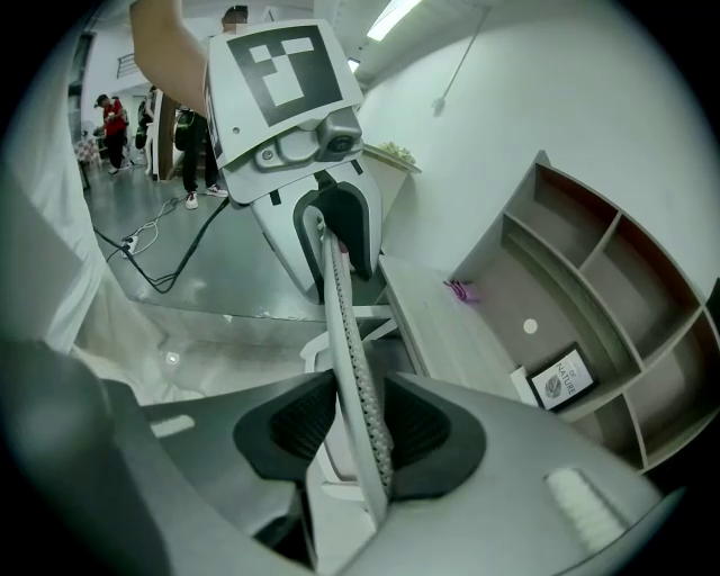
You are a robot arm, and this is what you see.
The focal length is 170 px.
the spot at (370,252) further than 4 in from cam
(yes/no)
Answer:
Yes
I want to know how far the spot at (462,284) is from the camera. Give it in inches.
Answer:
About 24.9 in
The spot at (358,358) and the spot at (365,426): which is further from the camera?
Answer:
The spot at (358,358)
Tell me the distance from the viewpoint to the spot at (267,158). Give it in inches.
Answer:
About 3.1 in
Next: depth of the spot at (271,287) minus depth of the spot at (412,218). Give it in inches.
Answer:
About -8.2 in
